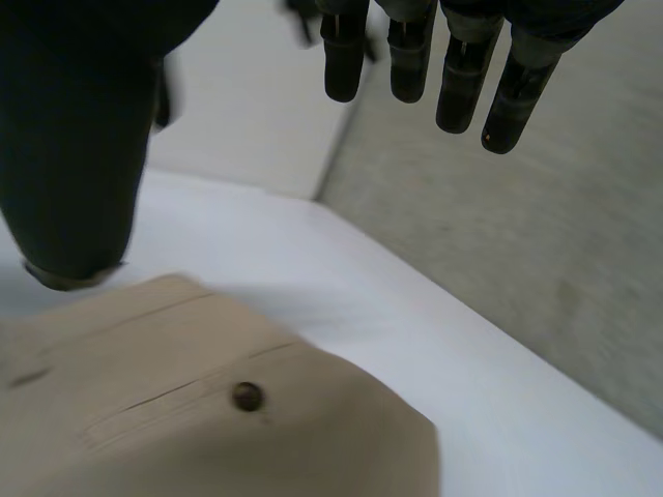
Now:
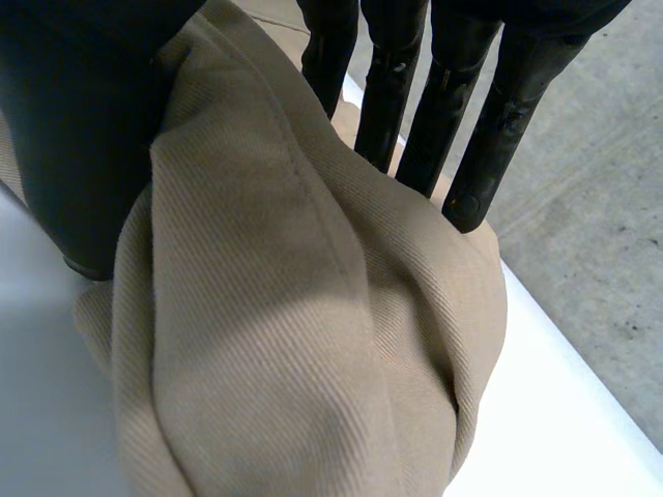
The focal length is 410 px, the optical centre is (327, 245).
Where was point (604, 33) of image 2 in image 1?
[577, 140]
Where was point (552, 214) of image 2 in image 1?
[589, 316]
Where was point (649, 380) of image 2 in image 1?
out of view
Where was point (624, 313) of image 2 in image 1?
out of view
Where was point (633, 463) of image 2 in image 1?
out of view
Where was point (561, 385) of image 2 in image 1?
out of view
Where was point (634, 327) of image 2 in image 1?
out of view
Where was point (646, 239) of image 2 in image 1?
out of view
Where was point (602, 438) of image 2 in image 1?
out of view
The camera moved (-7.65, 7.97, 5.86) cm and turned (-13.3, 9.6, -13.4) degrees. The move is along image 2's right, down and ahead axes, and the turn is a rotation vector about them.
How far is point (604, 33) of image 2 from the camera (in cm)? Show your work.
In image 1: (577, 140)
Lens distortion: small
Without the rotation = (577, 140) rotated by (13.3, -9.6, 13.4) degrees = (532, 100)
Parallax in x = 532 − 604 = -72 px
Pixels from centre = 532 − 327 = 205 px
Depth = (focal length × move right − pixels from centre × move ahead) ÷ parallax = (410 × (-7.65) − 205 × 5.86) ÷ (-72) = (-3136.5 − 1201.3) ÷ (-72) = -4337.8 ÷ (-72) = 60.2 cm
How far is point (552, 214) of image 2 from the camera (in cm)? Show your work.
In image 1: (589, 316)
Lens distortion: small
Without the rotation = (589, 316) rotated by (13.3, -9.6, 13.4) degrees = (486, 264)
Parallax in x = 486 − 552 = -66 px
Pixels from centre = 486 − 327 = 159 px
Depth = (focal length × move right − pixels from centre × move ahead) ÷ parallax = (410 × (-7.65) − 159 × 5.86) ÷ (-66) = (-3136.5 − 931.74) ÷ (-66) = -4068.24 ÷ (-66) = 61.6 cm
